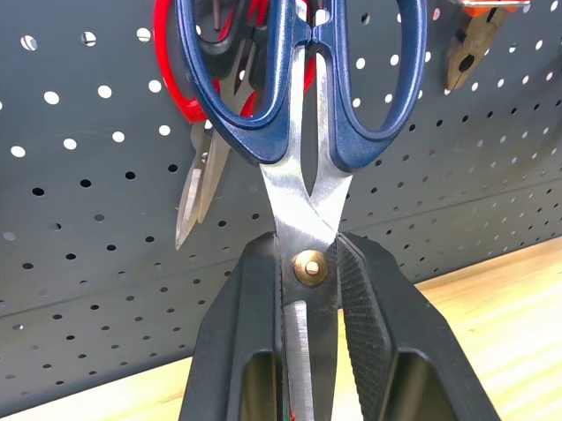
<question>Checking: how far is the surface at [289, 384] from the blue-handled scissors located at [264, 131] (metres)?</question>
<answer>Around 0.073 m</answer>
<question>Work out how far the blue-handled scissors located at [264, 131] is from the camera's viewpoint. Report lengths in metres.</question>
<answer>Around 0.096 m</answer>
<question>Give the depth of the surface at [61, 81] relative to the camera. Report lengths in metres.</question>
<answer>Around 0.163 m</answer>
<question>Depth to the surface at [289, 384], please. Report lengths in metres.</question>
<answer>Around 0.101 m</answer>
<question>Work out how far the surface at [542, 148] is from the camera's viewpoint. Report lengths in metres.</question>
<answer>Around 0.309 m</answer>
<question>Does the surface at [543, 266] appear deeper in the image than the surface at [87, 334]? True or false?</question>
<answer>True</answer>
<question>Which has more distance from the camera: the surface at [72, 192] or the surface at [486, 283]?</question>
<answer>The surface at [486, 283]</answer>
